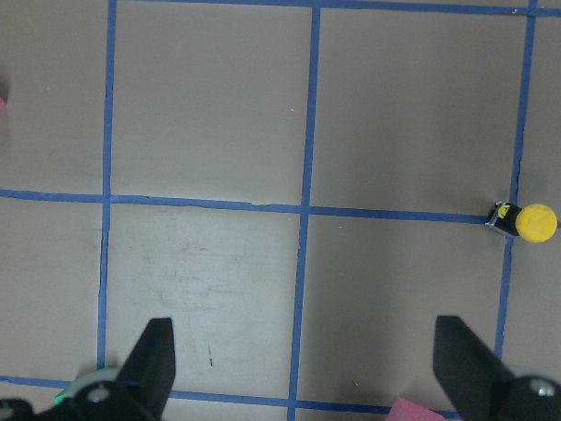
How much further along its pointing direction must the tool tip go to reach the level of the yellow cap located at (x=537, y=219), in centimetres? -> approximately 27.1 centimetres
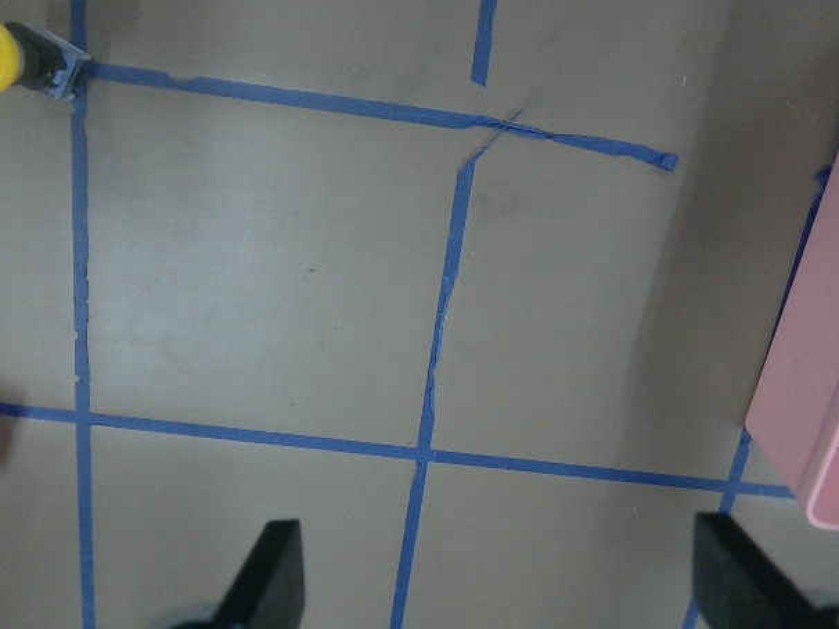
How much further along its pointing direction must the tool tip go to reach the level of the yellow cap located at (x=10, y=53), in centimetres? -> approximately 17.4 centimetres
